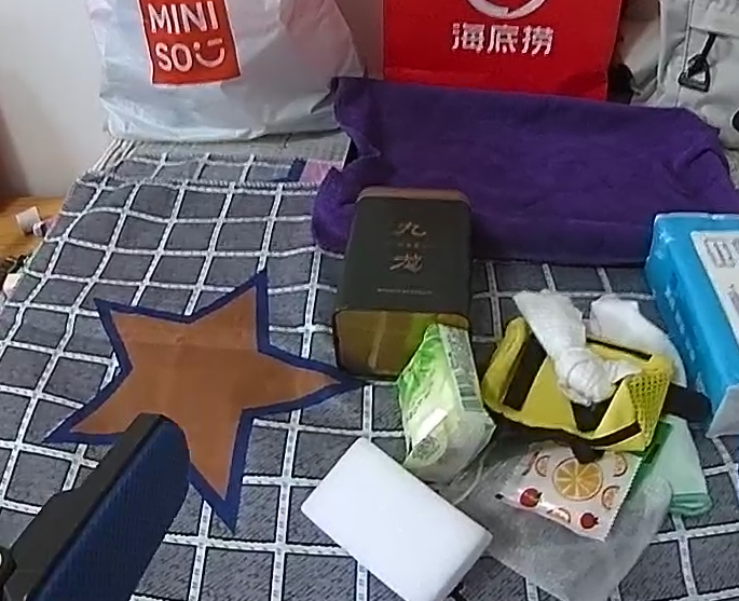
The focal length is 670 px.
Along the viewing direction, how far away is the spot at pixel (328,589)?
[a] 199 mm [b] 315 mm
b
Is the spot at pixel (681,136) more distant from the camera than 1000 mm?
[a] No [b] Yes
a
Camera distance of the spot at pixel (226,456)?
[a] 372 mm [b] 633 mm
a
What's farther from the viewpoint: the spot at pixel (634,24) or the spot at pixel (725,249)?
[a] the spot at pixel (725,249) [b] the spot at pixel (634,24)
b
What's the camera depth reading for the spot at pixel (535,76)?
[a] 1223 mm [b] 2475 mm [c] 604 mm
c
distance camera the spot at pixel (465,522)
[a] 434 mm [b] 293 mm
b
